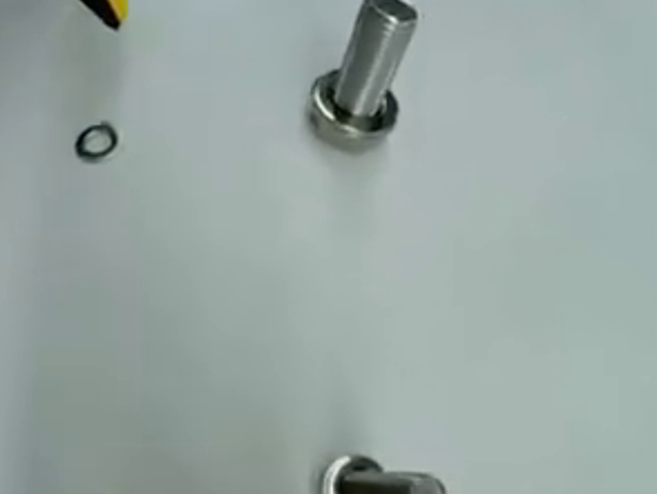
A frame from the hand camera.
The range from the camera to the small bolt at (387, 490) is 4.0 inches.
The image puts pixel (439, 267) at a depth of 7.2 inches.
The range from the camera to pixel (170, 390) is 5.4 inches.
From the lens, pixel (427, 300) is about 6.9 inches away.
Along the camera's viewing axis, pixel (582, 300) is 7.8 inches out.
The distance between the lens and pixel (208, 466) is 5.2 inches.
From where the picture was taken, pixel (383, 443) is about 5.8 inches away.
